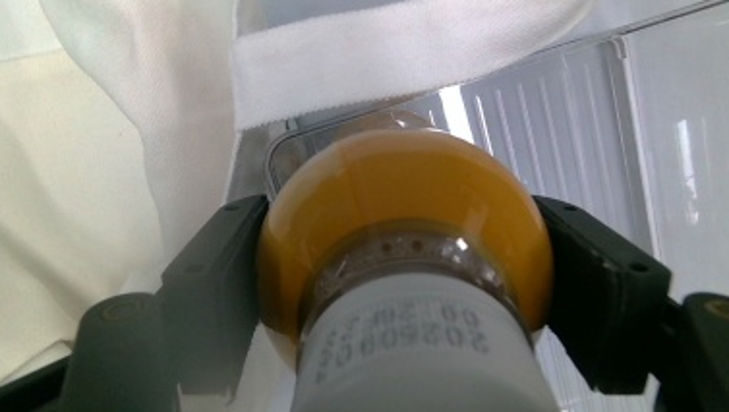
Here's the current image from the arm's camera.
Measured from the camera, the bottle located at 405,207 is 7.3 cm away.
The distance separating the bag strap located at 414,45 and the bottle located at 405,207 is roughly 5.5 cm.
As the crow flies, the spot at 679,372 to the spot at 39,200 is 26.1 cm.
